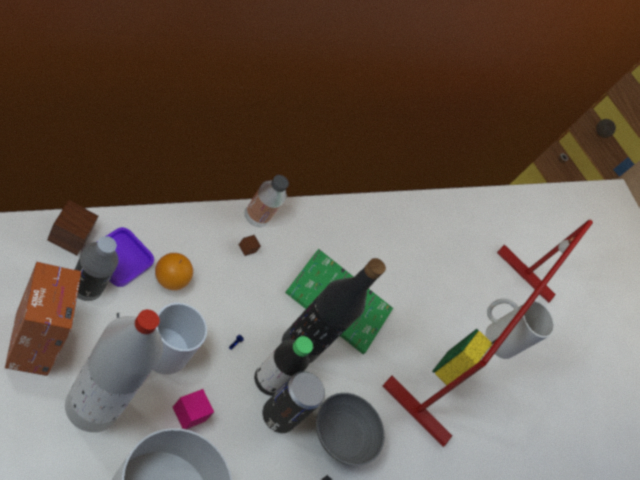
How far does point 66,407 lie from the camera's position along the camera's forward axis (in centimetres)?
141.8

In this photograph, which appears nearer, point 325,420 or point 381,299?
point 325,420

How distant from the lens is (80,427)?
1416 millimetres

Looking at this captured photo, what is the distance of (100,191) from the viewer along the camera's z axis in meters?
2.04

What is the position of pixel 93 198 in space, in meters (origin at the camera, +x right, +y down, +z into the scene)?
(-0.511, -0.094, 2.061)

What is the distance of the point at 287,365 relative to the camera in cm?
151.6

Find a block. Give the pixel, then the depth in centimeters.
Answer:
(249,245), 171.5 centimeters

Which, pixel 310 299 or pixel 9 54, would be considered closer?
pixel 9 54

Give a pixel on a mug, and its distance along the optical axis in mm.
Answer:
(179, 334), 1577 mm

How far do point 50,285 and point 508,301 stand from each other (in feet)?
2.75

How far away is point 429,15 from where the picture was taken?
6.128 feet

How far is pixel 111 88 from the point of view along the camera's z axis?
173.5cm

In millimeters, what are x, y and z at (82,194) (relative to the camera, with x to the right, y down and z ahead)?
(-528, -101, 2031)

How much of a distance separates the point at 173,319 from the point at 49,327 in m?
0.28

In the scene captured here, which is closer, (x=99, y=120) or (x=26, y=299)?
(x=26, y=299)

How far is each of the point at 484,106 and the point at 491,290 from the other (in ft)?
1.80

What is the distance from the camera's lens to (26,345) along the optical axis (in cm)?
135.5

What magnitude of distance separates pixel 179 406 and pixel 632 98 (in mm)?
2136

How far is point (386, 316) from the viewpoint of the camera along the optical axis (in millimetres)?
1791
